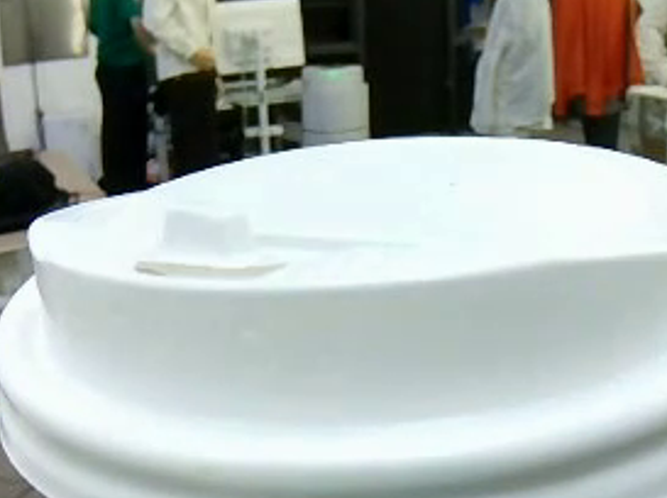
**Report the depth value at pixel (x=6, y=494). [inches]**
95.1 in.

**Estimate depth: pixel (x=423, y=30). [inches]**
268.9 in.

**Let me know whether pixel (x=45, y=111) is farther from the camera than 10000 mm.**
No.

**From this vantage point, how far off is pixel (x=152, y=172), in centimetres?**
477.8 cm.

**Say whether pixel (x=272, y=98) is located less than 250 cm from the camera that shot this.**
No.

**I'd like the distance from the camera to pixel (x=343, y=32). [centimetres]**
670.3 cm.

